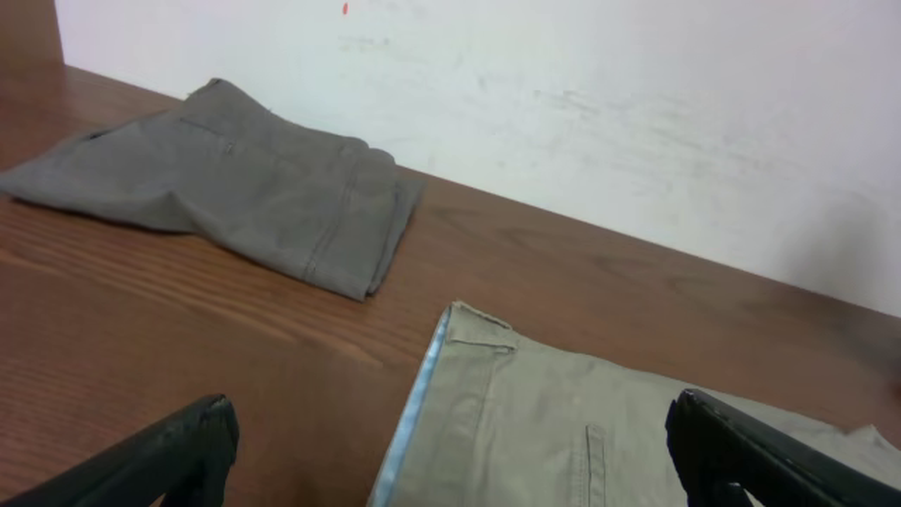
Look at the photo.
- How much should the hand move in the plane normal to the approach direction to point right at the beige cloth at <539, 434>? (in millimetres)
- Right by 57 mm, down by 166 mm
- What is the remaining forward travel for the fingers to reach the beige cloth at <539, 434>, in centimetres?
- 14.7 cm
